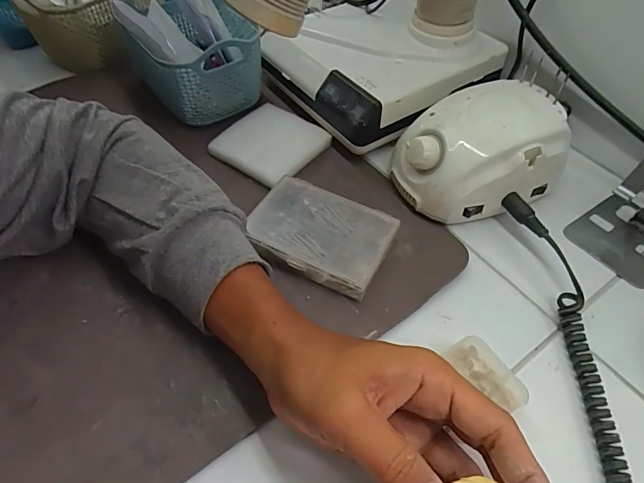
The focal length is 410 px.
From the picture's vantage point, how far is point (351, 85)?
1.336ft

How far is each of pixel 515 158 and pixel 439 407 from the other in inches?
8.72

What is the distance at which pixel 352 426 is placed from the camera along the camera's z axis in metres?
0.197

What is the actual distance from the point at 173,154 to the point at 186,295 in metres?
0.116

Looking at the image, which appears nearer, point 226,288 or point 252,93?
point 226,288

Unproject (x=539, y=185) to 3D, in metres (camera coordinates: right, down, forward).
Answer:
(0.198, -0.051, 0.374)

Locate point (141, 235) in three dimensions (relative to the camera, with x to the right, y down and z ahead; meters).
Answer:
(-0.131, -0.004, 0.296)

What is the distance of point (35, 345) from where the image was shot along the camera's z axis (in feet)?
1.009

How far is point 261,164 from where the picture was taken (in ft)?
1.339

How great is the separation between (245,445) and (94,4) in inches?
20.01

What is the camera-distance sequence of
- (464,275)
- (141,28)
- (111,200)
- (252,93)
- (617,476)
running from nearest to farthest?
(617,476), (111,200), (464,275), (141,28), (252,93)

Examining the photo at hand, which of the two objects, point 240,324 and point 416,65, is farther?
point 416,65

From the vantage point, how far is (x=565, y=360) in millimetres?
304

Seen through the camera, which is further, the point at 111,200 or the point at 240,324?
the point at 111,200

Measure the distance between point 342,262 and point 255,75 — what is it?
25.2 centimetres

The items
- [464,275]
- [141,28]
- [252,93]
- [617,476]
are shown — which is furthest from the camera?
[252,93]

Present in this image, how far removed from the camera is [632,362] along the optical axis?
0.304m

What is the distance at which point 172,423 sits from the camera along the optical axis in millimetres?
273

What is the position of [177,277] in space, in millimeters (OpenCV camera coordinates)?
(-99, 25, 282)

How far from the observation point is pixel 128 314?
322mm

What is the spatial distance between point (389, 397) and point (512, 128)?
245 mm

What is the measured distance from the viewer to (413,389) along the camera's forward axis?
219 millimetres

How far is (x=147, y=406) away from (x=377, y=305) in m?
0.181
